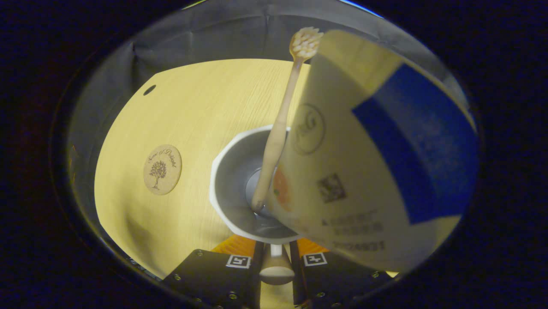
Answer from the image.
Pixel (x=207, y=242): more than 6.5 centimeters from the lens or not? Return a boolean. true
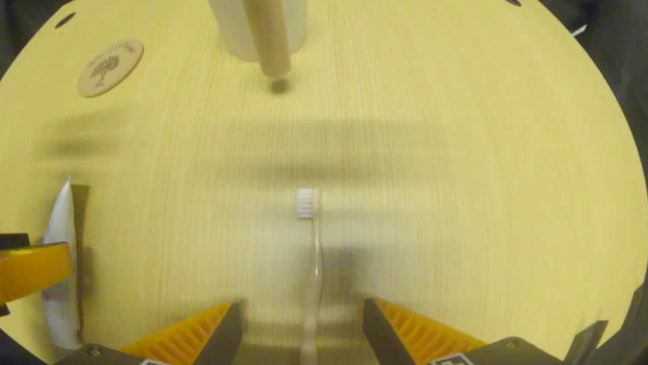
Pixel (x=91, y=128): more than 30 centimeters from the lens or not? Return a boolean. false
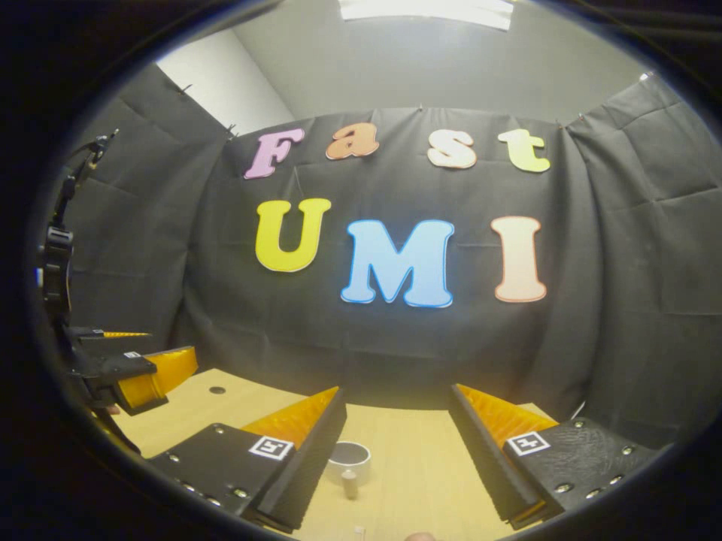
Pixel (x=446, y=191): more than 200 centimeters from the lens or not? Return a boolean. false
